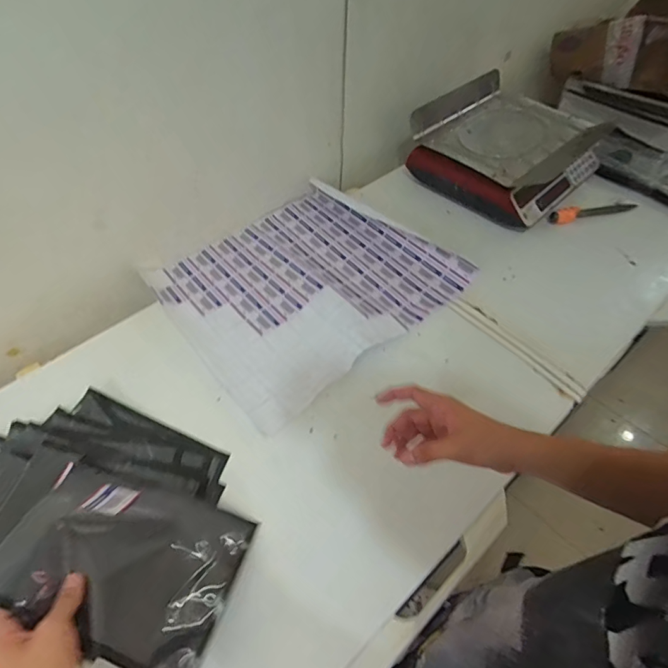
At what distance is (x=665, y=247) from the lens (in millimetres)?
978

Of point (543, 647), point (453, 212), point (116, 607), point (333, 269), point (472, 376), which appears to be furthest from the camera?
point (453, 212)

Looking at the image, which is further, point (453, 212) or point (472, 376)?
point (453, 212)

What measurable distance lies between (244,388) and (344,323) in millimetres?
204

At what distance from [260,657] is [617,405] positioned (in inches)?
67.18

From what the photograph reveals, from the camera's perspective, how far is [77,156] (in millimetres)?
744

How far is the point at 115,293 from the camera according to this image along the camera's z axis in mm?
842

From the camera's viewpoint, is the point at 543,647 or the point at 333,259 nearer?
the point at 543,647

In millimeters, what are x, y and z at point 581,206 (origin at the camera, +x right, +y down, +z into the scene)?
(513, -263, 911)

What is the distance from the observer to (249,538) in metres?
0.582

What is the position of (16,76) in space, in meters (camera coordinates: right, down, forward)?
(-0.487, -0.395, 0.675)

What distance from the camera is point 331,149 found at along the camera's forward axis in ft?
3.248

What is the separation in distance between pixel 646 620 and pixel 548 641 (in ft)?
0.290

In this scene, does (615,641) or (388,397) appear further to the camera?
(388,397)

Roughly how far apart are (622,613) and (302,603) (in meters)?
0.389

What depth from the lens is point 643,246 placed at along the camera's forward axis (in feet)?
3.156

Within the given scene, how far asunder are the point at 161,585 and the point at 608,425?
5.903 ft

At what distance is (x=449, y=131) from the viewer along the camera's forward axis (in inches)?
36.85

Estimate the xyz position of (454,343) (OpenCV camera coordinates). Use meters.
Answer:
(0.208, 0.016, 0.763)

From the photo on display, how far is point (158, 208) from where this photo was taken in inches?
33.60

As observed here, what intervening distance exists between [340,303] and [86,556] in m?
0.517

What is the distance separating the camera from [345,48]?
83.4 cm

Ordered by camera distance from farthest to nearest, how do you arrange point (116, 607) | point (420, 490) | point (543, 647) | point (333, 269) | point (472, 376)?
point (333, 269) → point (472, 376) → point (420, 490) → point (116, 607) → point (543, 647)
